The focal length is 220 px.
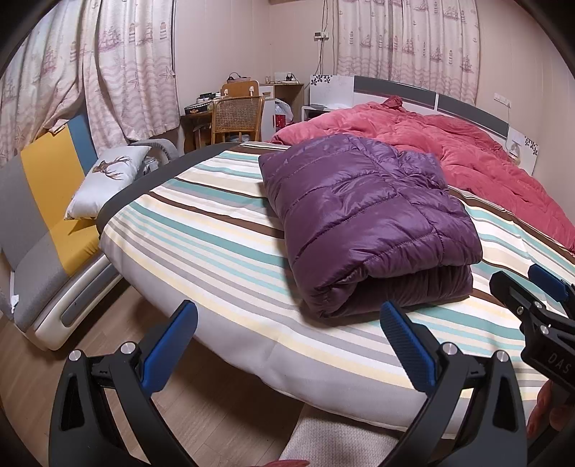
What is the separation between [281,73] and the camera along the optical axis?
83.40 inches

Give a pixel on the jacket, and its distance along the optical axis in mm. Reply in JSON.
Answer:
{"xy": [363, 219], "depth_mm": 188}

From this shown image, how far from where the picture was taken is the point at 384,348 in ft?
0.600

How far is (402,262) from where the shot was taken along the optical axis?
0.552 feet

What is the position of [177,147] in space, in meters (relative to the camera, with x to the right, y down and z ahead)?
(-0.970, -0.831, 1.629)

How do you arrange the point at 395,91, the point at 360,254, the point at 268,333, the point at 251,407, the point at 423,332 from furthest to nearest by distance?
the point at 395,91 > the point at 251,407 > the point at 268,333 > the point at 360,254 > the point at 423,332

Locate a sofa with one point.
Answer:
(43, 201)

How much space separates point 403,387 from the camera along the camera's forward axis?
0.488 ft

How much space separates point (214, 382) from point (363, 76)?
276.2 cm

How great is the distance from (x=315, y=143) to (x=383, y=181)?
0.137 m

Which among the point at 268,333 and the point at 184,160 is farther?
the point at 184,160

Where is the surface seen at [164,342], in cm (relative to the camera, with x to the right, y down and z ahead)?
(-4.8, 3.9, 7.0)

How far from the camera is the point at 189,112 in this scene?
1.477 metres

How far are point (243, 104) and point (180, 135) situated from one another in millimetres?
750

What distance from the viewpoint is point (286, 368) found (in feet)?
0.604

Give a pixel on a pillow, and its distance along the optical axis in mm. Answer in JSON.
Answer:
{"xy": [104, 183], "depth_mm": 677}

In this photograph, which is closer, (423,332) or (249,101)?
(423,332)

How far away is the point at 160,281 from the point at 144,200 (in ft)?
0.875

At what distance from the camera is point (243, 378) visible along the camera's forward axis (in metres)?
0.605

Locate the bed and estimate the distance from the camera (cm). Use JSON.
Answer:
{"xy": [201, 233], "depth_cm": 33.0}

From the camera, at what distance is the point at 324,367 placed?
0.579 feet

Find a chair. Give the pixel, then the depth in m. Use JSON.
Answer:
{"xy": [235, 116], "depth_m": 1.279}
